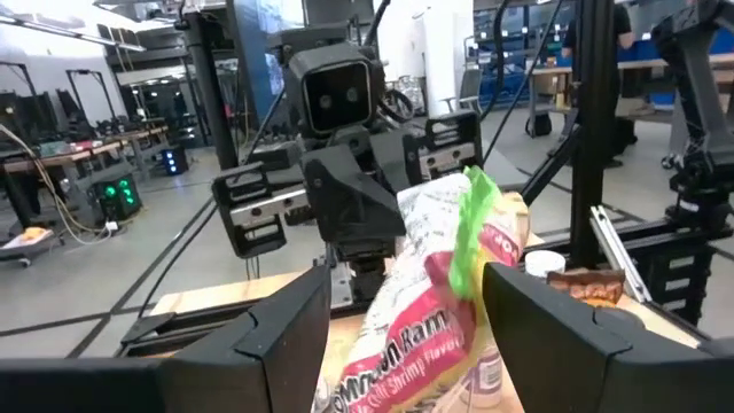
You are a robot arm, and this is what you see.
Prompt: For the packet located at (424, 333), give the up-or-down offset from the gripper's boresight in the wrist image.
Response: 0.6in down.

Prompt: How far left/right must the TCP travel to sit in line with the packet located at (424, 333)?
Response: 0.2in to the right.

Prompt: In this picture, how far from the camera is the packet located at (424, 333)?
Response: 4.2in.

